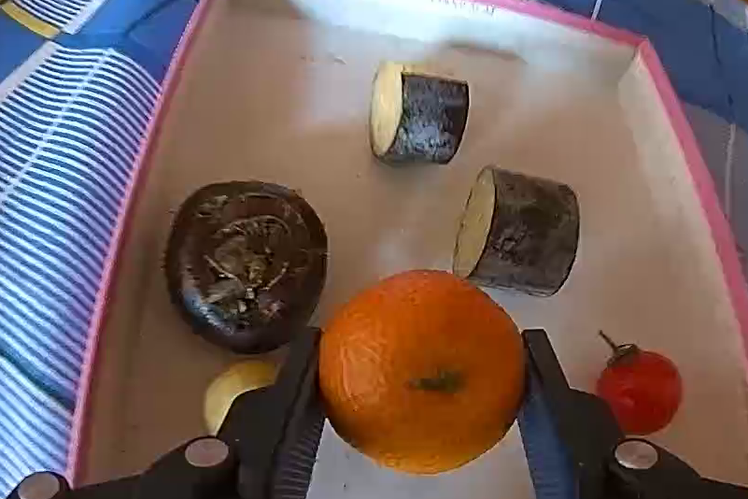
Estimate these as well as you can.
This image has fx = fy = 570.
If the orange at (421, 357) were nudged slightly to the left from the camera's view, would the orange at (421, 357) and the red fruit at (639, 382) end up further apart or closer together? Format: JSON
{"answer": "further apart"}

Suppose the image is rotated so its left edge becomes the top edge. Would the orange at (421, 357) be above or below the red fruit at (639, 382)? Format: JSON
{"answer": "above"}

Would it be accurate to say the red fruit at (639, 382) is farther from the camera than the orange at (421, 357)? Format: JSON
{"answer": "yes"}

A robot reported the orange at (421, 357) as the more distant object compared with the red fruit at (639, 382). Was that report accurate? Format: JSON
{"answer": "no"}

